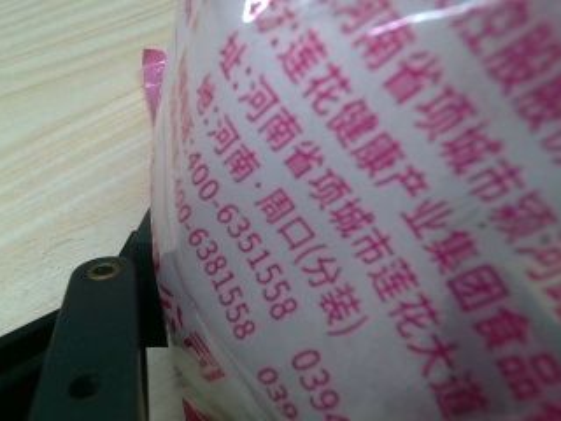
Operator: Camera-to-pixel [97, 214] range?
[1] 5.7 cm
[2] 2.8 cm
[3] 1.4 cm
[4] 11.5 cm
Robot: 4
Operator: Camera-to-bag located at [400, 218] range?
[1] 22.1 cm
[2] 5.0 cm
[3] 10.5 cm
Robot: 2
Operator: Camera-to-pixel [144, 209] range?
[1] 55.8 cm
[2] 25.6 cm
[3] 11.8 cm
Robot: 3
